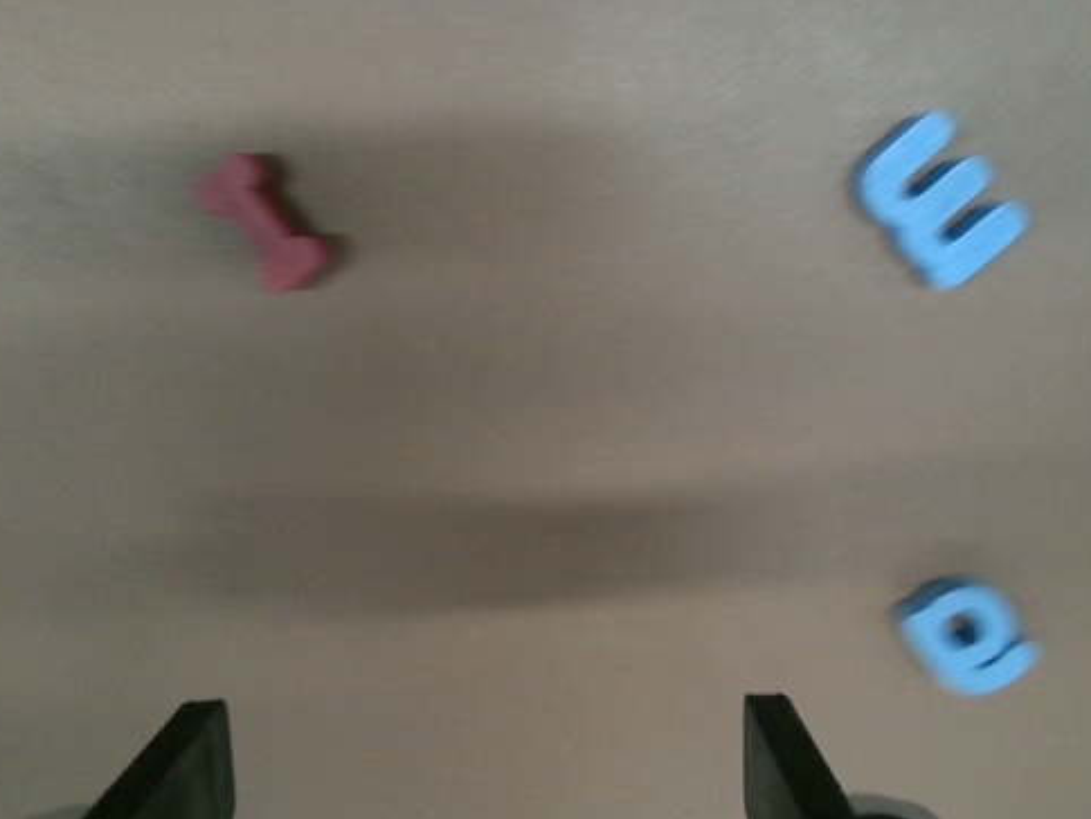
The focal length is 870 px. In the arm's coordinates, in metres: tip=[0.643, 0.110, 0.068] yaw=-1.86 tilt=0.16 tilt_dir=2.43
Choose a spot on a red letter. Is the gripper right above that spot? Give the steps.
Red letter: at (268, 223)
Spot straight below the gripper: (521, 547)
Error right in the image ~ -0.057 m
Error up in the image ~ 0.086 m
Image right, in the arm's axes = (cos(yaw), sin(yaw)) = (cos(-1.86), sin(-1.86)) = (-0.285, -0.958)
Image up, in the arm's axes = (-sin(yaw), cos(yaw)) = (0.958, -0.285)
Move = error right * image right + error up * image up = -0.057 * (-0.285, -0.958) + 0.086 * (0.958, -0.285) = (0.099, 0.030) m
Target = tip + move = (0.643, 0.110) + (0.099, 0.030) = (0.742, 0.140) m
Length of the move = sqrt(0.099**2 + 0.030**2) = 0.103 m
Lined up (within 0.02 m)? 0.103 >= 0.02, so no
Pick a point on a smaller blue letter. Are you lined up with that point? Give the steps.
Smaller blue letter: at (968, 633)
Spot straight below the gripper: (521, 547)
Error right in the image ~ 0.119 m
Error up in the image ~ -0.021 m
Image right, in the arm's axes = (cos(yaw), sin(yaw)) = (cos(-1.86), sin(-1.86)) = (-0.285, -0.958)
Image up, in the arm's axes = (-sin(yaw), cos(yaw)) = (0.958, -0.285)
Move = error right * image right + error up * image up = 0.119 * (-0.285, -0.958) + (-0.021) * (0.958, -0.285) = (-0.054, -0.108) m
Target = tip + move = (0.643, 0.110) + (-0.054, -0.108) = (0.589, 0.002) m
Length of the move = sqrt((-0.054)**2 + (-0.108)**2) = 0.121 m
Lined up (within 0.02 m)? 0.121 >= 0.02, so no
